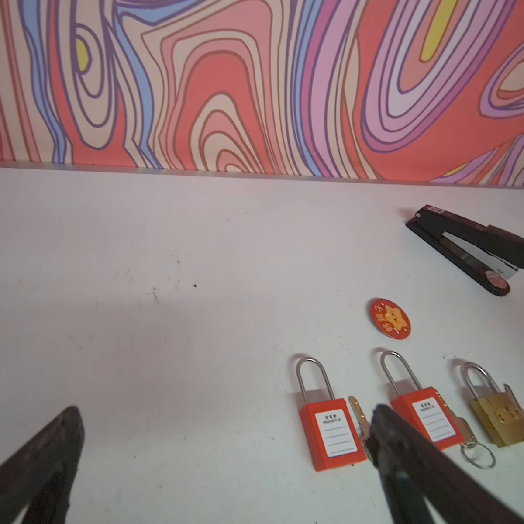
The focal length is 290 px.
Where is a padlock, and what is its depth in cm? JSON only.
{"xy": [335, 446], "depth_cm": 23.9}
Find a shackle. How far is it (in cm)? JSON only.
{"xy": [306, 359], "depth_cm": 29.7}
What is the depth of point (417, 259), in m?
0.428
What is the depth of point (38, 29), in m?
0.342
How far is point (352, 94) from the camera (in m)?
0.459
